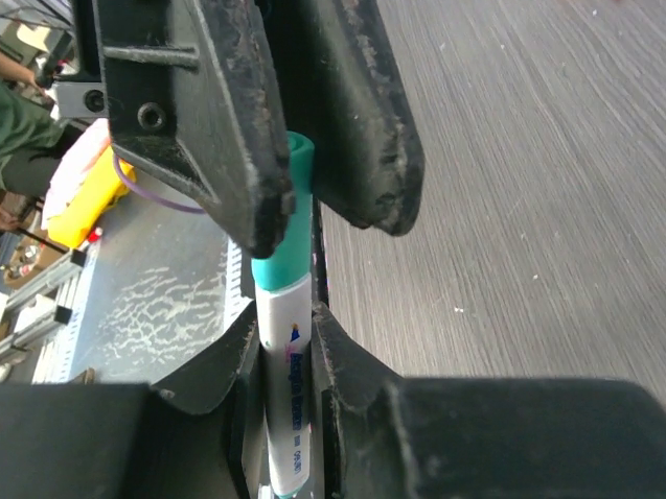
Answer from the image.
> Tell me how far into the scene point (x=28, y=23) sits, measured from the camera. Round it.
27 inches
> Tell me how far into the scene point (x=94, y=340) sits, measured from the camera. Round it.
25 inches
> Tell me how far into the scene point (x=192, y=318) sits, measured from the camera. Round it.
21 inches
